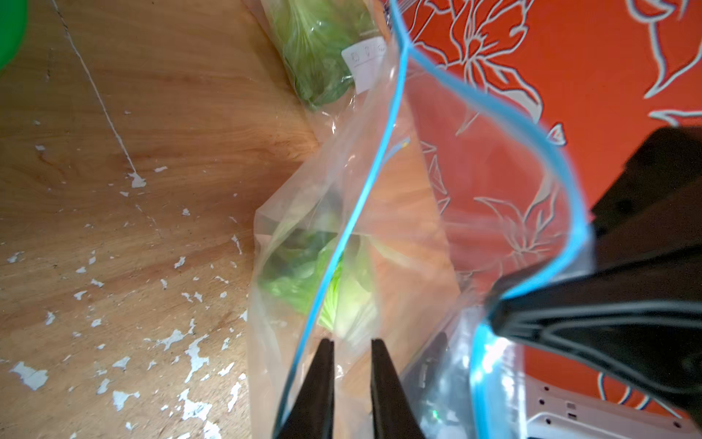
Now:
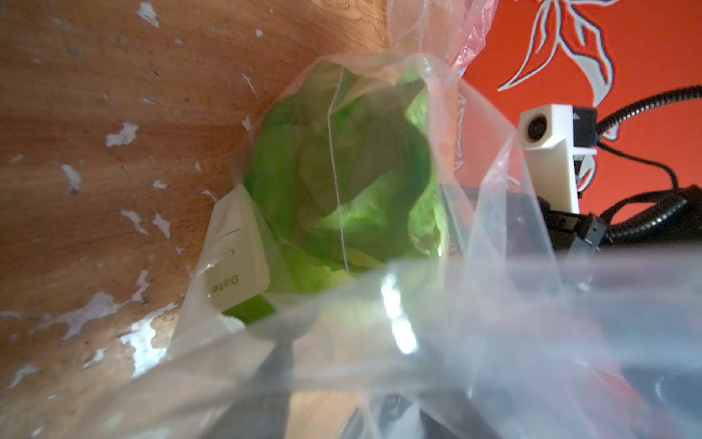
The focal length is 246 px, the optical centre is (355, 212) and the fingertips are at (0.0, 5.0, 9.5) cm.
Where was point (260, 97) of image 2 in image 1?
[240, 222]
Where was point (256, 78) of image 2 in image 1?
[236, 215]
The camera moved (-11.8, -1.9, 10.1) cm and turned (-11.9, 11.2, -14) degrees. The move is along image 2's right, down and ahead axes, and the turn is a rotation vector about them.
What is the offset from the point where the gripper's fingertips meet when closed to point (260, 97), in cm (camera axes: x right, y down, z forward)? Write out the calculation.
Match in image 1: (240, 222)
Lens distortion: small
Corrected for the turn = (240, 222) rotated by (11.9, -11.2, 14) degrees = (179, 130)
Parallax in x = 179 - 260 = -81 px
Pixels from centre = 179 - 355 = -176 px
Depth = (focal length * move right - pixels from centre * move ahead) / parallax = (246 * (-11.8) - (-176) * 10.1) / (-81) = (-2902.8 - (-1777.6)) / (-81) = -1125.2 / (-81) = 13.9 cm
Right of the camera ≈ -5.3 cm
Down from the camera ≈ -6.0 cm
Offset = (right, down, depth) - fingertips = (-5.3, -6.0, 13.9) - (0.0, 5.0, 9.5) = (-5.3, -11.0, 4.4) cm
If I closed now, would that point be between the fingertips? no
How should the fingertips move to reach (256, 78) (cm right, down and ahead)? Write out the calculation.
Match in image 1: (236, 215)
Lens distortion: small
Corrected for the turn = (236, 215) rotated by (11.9, -11.2, 14) degrees = (174, 120)
Parallax in x = 174 - 256 = -82 px
Pixels from centre = 174 - 355 = -181 px
Depth = (focal length * move right - pixels from centre * move ahead) / parallax = (246 * (-11.8) - (-181) * 10.1) / (-82) = (-2902.8 - (-1828.1)) / (-82) = -1074.7 / (-82) = 13.1 cm
Right of the camera ≈ -5.2 cm
Down from the camera ≈ -6.7 cm
Offset = (right, down, depth) - fingertips = (-5.2, -6.7, 13.1) - (0.0, 5.0, 9.5) = (-5.2, -11.7, 3.6) cm
If I closed now, would that point be between the fingertips? no
